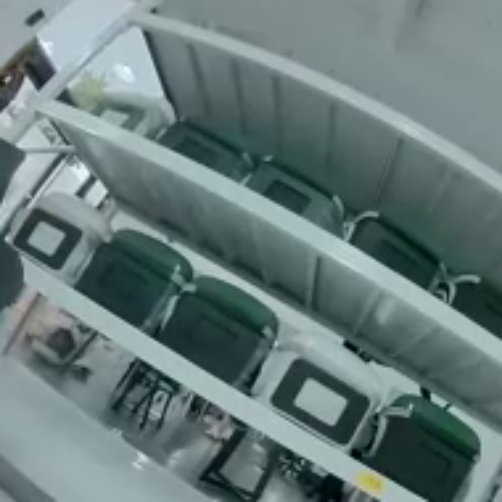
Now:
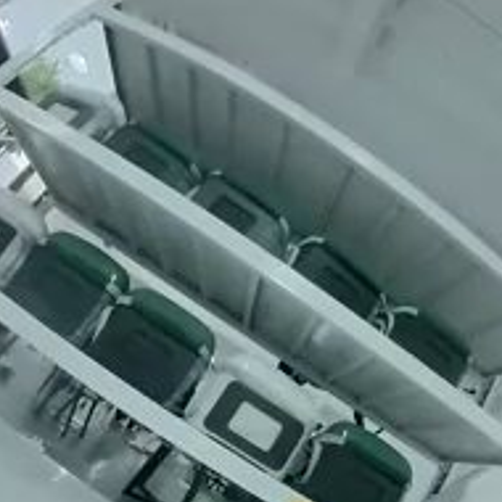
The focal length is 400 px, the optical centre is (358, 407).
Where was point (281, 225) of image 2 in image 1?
[335, 204]
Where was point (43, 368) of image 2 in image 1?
[120, 366]
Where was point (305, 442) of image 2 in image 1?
[370, 416]
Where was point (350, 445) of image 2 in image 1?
[416, 417]
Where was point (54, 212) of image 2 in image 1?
[118, 214]
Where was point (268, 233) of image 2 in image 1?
[323, 212]
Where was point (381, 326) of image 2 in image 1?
[443, 296]
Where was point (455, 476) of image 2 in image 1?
out of view
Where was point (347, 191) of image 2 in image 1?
[399, 164]
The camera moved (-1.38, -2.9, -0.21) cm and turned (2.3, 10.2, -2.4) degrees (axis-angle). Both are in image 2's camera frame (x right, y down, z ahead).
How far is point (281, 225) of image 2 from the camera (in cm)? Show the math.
In image 1: (335, 204)
Lens distortion: too large to triangulate
Depth by eye ≈ 106.2 cm
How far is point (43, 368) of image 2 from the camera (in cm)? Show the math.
In image 1: (120, 366)
Lens distortion: too large to triangulate
Depth by eye ≈ 368.3 cm
